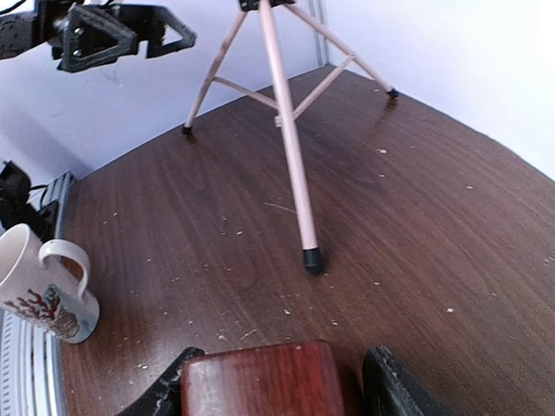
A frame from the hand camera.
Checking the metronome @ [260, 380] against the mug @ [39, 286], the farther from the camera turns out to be the mug.
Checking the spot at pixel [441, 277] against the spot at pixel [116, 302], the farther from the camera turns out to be the spot at pixel [116, 302].
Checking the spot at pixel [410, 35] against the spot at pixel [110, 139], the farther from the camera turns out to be the spot at pixel [110, 139].
